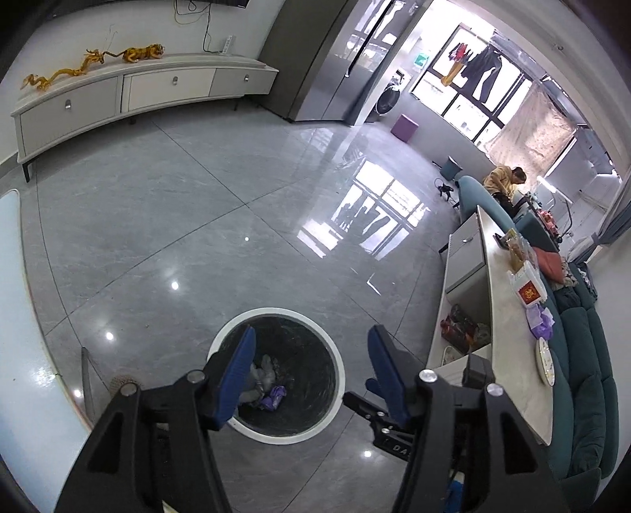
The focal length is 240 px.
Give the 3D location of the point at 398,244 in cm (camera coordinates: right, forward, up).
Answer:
(49.0, 130.0, 11.8)

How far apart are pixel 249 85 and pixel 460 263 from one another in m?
1.776

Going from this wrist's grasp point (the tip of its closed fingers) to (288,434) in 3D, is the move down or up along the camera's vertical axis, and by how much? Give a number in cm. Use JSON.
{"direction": "down", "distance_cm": 24.4}

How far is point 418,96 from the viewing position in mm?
2814

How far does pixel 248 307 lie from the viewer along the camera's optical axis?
0.719 metres

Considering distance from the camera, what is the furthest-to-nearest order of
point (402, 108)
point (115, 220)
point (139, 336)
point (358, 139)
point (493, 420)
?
point (402, 108) → point (358, 139) → point (115, 220) → point (139, 336) → point (493, 420)

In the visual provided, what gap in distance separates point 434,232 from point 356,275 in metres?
0.997

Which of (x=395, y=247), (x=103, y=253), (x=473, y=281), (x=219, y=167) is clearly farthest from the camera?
(x=395, y=247)

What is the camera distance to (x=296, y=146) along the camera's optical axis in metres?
1.476

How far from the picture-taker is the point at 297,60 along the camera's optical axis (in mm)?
1319

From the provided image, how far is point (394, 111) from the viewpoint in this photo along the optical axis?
3.055 metres

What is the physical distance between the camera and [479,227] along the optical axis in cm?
99.5

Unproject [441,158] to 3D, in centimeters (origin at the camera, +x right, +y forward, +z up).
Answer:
(202.2, 310.7, 167.6)

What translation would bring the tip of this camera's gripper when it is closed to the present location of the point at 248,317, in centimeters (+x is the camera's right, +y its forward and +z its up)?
(-11.3, 28.4, -5.7)

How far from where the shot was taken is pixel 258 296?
75.8 centimetres

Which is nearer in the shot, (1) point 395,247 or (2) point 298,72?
(1) point 395,247

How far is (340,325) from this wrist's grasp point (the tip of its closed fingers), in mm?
726

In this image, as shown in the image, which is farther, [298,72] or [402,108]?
[402,108]

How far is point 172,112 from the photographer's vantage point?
3.864 feet

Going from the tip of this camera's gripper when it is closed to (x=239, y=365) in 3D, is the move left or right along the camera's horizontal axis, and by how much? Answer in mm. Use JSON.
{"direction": "left", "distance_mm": 29}

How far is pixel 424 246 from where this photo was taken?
1432 millimetres

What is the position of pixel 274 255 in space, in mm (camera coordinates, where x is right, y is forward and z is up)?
(-136, 881, 38)

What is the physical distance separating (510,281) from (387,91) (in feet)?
9.352

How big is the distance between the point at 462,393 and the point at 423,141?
13.111ft

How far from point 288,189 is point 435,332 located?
92.6cm

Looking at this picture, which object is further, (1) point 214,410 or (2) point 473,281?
(2) point 473,281

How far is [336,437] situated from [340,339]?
1.081 ft
